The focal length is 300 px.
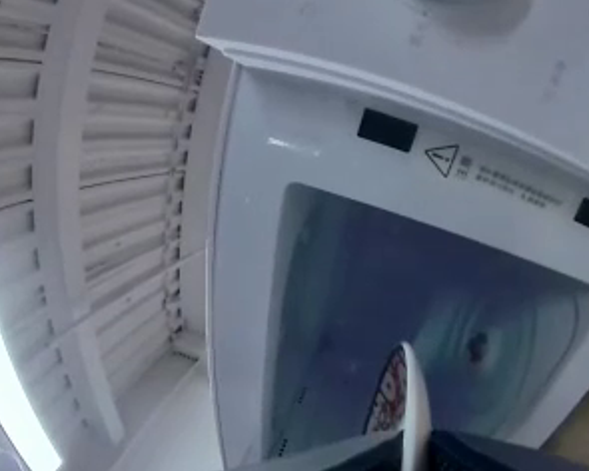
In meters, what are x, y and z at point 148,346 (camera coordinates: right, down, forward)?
(-1.518, 1.032, 3.057)

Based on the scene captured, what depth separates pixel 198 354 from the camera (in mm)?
3369

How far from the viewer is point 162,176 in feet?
9.182

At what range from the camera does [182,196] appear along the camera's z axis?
3.135 meters

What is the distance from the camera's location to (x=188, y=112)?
2.824m

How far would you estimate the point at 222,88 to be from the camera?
2.739 m

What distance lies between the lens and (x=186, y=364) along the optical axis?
3369mm

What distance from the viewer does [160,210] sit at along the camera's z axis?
2.897 m

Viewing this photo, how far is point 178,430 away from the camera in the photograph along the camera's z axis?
101.65 inches

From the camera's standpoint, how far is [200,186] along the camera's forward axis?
3054 mm
